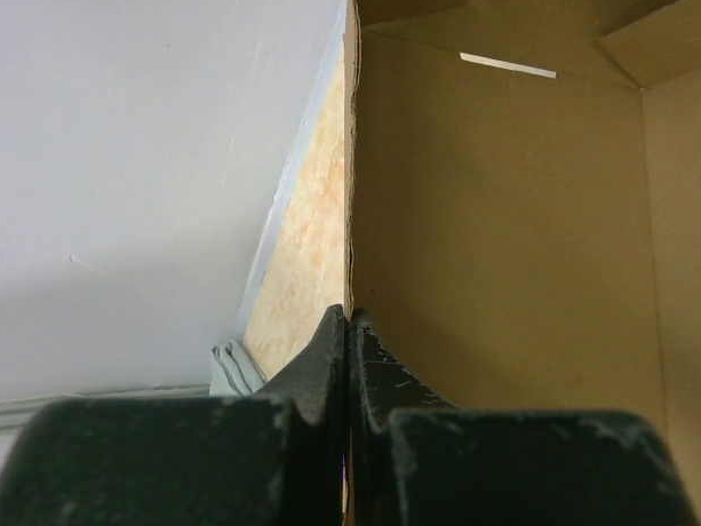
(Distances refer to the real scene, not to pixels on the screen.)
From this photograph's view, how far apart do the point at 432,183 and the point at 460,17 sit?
8.2 cm

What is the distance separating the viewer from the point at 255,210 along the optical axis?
2.164ft

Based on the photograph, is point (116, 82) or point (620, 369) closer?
point (620, 369)

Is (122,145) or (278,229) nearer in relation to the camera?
(122,145)

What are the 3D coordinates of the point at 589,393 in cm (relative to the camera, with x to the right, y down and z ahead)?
(11.8, 6.5, 21.8)

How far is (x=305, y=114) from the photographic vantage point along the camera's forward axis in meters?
0.60

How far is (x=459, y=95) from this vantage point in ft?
0.70

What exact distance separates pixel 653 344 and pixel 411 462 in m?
0.26

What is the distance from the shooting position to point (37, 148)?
49.0 centimetres

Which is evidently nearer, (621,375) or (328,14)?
(621,375)

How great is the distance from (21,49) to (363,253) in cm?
46.1

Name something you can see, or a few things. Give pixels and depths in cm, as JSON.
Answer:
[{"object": "cloth", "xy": [233, 371], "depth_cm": 68.3}]

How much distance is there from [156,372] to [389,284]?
2.213ft

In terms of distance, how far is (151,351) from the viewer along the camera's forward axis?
2.358ft

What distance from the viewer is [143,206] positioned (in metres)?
0.58

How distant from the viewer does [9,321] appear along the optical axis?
585mm

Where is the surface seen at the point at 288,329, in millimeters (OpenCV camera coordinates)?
(-84, 91, 609)

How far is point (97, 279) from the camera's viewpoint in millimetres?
609
